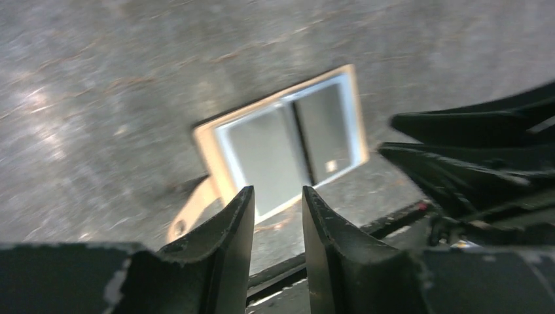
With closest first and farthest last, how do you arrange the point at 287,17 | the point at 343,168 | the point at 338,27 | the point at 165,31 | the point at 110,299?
the point at 110,299, the point at 165,31, the point at 287,17, the point at 338,27, the point at 343,168

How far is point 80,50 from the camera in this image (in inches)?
6.46

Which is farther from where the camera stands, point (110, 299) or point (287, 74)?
point (287, 74)

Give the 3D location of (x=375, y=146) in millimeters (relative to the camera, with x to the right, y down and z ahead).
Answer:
(104, -13, 317)

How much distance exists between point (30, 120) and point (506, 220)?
304 millimetres

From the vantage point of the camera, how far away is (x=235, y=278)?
0.08 meters

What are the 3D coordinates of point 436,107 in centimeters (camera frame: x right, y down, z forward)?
(19.4, -6.4, 35.5)

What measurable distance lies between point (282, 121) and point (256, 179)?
5.4 cm

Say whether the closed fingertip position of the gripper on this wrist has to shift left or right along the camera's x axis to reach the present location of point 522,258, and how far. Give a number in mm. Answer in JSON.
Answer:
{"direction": "right", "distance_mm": 30}

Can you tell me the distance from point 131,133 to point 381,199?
28.3 cm

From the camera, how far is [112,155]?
187 mm

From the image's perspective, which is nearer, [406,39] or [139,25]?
[139,25]

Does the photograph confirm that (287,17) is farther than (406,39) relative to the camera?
No

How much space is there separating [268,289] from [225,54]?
232 mm

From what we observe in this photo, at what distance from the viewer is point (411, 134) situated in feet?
0.78

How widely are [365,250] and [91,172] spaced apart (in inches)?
7.26

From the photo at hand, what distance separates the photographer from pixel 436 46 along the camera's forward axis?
0.32 m

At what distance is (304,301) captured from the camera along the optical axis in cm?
32.5

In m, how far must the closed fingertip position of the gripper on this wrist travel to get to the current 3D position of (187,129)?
0.10

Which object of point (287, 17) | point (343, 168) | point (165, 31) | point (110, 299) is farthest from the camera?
point (343, 168)

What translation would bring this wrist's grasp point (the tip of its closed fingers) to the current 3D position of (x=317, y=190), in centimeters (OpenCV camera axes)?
(3.7, 1.4, 13.9)

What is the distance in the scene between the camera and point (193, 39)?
7.61 inches

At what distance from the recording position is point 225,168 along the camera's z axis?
229mm

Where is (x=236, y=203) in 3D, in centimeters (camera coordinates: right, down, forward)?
(-1.9, 1.9, 11.9)

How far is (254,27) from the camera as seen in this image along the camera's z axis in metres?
0.21

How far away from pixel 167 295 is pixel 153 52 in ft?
0.59

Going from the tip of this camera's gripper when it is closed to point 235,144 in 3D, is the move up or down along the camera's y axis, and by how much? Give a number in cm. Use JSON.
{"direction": "up", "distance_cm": 3.0}
